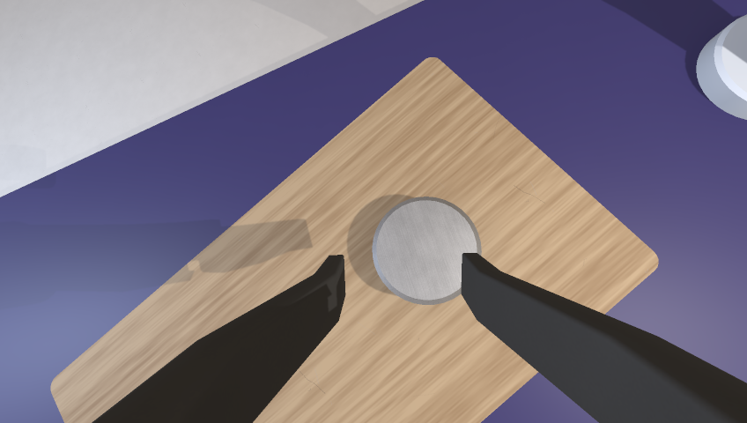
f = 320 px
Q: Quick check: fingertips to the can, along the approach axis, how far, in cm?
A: 9.9
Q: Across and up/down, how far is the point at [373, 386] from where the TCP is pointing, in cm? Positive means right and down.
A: (-1.5, +13.5)
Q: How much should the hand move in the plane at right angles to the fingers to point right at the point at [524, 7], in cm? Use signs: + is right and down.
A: (+13.0, -19.9)
